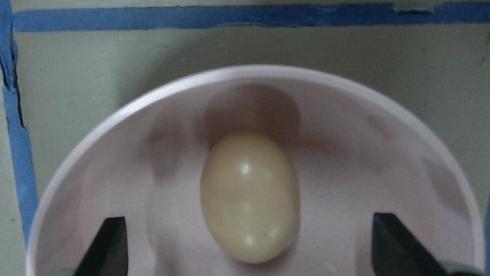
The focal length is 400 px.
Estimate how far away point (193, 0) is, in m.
0.177
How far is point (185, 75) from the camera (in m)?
0.186
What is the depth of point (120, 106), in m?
0.188
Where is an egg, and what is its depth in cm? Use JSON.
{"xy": [250, 188], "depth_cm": 16.3}
